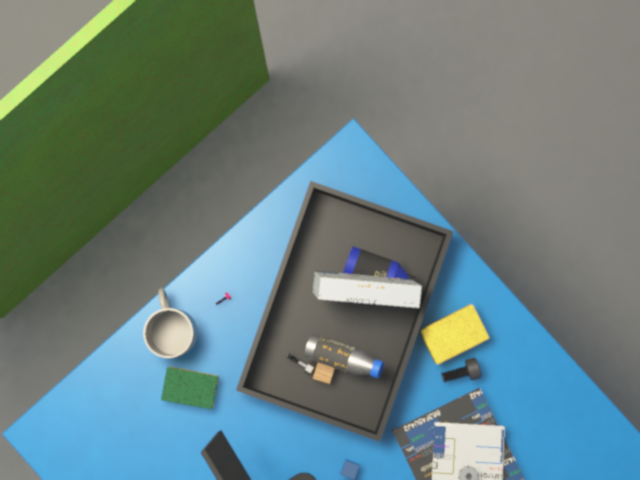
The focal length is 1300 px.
Q1. which one is more distant the spot at 210,238 or the sponge at 189,387
A: the sponge at 189,387
B: the spot at 210,238
A1. B: the spot at 210,238

Q2. The cube at 350,469 to the sponge at 189,387, how far?
A2. 1 ft

Q3. Measure how far the bolt at 464,371 and the spot at 210,238 are from each other.
A: 12 ft
B: 3 ft
C: 6 ft
A3. B: 3 ft

Q4. The cube at 350,469 — depth?
A: 7 ft
B: 14 ft
A4. A: 7 ft

Q5. In the actual world, the spot at 601,1 is how far from the spot at 335,415?
A: 5 ft
B: 18 ft
C: 9 ft
A5. A: 5 ft

Q6. Need to know the nearer one: the spot at 320,23 or the bolt at 464,371.
A: the spot at 320,23
B: the bolt at 464,371
A6. B: the bolt at 464,371

Q7. Depth to the spot at 601,1, please.
A: 3 ft
B: 18 ft
C: 6 ft
D: 10 ft
A7. D: 10 ft

